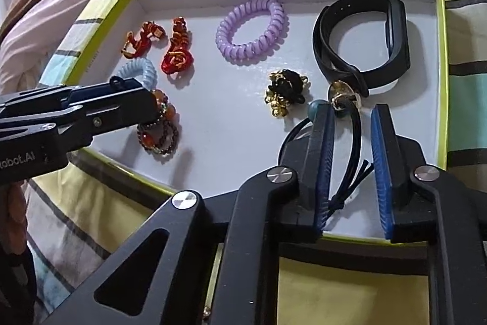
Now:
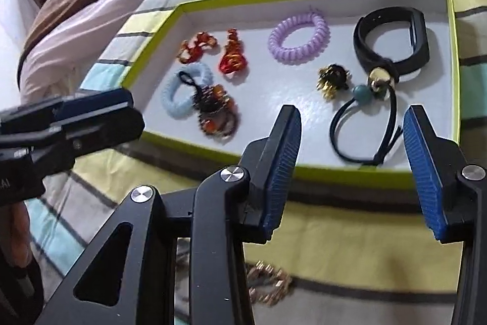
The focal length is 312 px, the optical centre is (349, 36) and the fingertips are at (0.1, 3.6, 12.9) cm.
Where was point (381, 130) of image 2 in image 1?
[341, 164]
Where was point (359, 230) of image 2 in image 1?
[312, 285]
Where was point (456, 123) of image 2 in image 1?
[442, 155]
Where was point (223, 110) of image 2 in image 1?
[161, 122]
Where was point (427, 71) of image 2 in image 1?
[407, 81]
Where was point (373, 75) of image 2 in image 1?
[335, 88]
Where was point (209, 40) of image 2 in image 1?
[155, 31]
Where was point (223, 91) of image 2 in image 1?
[162, 97]
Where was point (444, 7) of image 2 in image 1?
out of view
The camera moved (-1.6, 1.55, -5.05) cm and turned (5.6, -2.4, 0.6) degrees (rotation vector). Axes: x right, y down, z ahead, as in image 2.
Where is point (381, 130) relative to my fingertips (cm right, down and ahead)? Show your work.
Same point in image 1: (341, 164)
Lens distortion: small
Without the rotation = (341, 164) rotated by (-5.6, 2.4, -0.6) degrees = (356, 201)
Parallax in y = 201 − 130 = 71 px
Pixels from centre = 201 − 36 = 165 px
Depth = (focal length × move down − pixels from centre × move ahead) ÷ parallax = (312 × 1.55 − 165 × (-5.05)) ÷ 71 = (483.6 − (-833.25)) ÷ 71 = 1316.85 ÷ 71 = 18.5 cm
Right of the camera ≈ 2.0 cm
Down from the camera ≈ 5.8 cm
Offset = (right, down, depth) − fingertips = (2.0, 5.8, 18.5) − (0.1, 3.6, 12.9) = (1.9, 2.2, 5.6) cm
Between the fingers? no
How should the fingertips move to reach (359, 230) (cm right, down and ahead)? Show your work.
Same point in image 1: (312, 285)
Lens distortion: too large to triangulate
Estimated depth ≈ 14.4 cm
Right of the camera ≈ 0.5 cm
Down from the camera ≈ 10.4 cm
Offset = (right, down, depth) − fingertips = (0.5, 10.4, 14.4) − (0.1, 3.6, 12.9) = (0.4, 6.8, 1.5) cm
Between the fingers? no
